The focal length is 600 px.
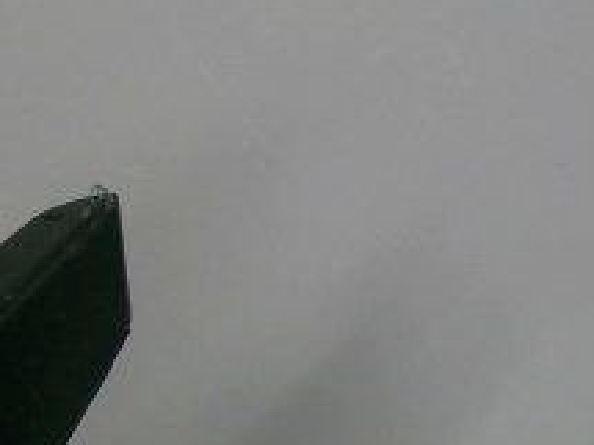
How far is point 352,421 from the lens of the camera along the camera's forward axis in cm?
15.8

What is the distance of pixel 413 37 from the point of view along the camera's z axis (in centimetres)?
24.8

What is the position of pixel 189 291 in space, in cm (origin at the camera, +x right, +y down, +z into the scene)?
(-3.2, 2.0, 18.2)

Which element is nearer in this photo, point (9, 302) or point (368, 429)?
point (9, 302)

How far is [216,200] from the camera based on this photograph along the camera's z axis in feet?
0.660

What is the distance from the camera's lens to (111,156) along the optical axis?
0.215 m

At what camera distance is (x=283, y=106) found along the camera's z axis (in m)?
0.226

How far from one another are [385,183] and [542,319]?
66mm

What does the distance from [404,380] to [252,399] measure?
0.041 metres

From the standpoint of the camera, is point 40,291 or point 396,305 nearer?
point 40,291

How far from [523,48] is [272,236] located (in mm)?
137

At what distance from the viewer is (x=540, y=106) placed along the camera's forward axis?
0.727 feet

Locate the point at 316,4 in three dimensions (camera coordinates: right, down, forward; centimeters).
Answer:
(0.9, -9.8, 26.4)

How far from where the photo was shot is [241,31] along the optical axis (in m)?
0.254

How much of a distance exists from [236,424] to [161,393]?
2.2cm

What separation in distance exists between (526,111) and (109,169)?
0.154 meters

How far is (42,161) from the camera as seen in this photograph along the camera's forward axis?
21.4 cm

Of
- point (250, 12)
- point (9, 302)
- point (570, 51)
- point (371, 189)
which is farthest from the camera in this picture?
point (250, 12)

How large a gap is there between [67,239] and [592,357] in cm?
14.4

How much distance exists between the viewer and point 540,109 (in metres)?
0.221

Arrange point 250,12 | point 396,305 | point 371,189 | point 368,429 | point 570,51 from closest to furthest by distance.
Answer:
point 368,429 < point 396,305 < point 371,189 < point 570,51 < point 250,12

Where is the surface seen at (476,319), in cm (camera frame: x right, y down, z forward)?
(5.2, 2.8, 17.3)

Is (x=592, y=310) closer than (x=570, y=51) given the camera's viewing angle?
Yes
